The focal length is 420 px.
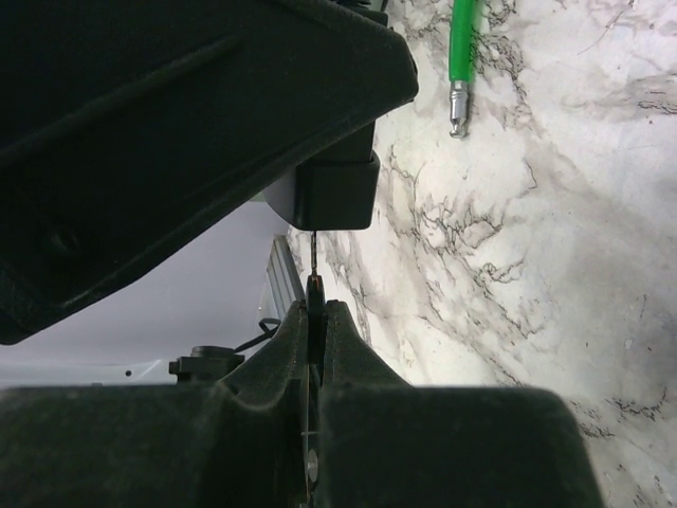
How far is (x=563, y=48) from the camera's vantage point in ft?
0.604

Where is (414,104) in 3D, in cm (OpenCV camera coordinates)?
(5.4, -11.3, 30.6)

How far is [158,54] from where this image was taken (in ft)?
0.212

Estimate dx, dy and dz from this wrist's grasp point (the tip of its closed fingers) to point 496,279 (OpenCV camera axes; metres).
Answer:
(0.084, -0.008, 0.061)

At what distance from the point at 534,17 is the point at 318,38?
0.589 ft

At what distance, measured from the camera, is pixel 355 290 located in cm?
37.3

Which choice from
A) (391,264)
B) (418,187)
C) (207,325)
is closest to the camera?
(418,187)

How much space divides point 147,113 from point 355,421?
0.196 ft

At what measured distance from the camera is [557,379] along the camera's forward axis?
0.171m

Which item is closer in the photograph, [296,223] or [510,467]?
[510,467]

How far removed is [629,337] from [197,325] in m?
0.711

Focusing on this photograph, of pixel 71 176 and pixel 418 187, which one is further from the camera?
pixel 418 187

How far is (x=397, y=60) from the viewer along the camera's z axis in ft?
0.269

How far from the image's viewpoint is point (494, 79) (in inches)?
8.87

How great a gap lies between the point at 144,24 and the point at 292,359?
0.068 metres

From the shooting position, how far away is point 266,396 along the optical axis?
0.227ft

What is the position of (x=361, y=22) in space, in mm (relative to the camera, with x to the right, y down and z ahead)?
(4, -44, 77)

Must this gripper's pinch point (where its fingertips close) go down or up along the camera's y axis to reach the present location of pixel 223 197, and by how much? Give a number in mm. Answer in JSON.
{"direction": "up", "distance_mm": 30}

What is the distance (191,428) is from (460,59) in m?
0.259

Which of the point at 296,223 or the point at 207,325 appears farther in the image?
the point at 207,325

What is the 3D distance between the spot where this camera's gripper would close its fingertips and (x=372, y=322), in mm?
191

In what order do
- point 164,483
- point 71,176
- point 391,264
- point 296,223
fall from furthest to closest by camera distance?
point 391,264
point 296,223
point 71,176
point 164,483

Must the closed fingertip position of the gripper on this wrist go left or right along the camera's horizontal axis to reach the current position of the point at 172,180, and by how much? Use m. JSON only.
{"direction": "left", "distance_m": 0.023}

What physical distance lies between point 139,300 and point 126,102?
0.703 m

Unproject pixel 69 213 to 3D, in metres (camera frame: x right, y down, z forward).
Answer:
(-0.044, -0.007, 0.066)

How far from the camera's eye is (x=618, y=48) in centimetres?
16.0

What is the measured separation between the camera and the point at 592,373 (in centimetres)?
15.7
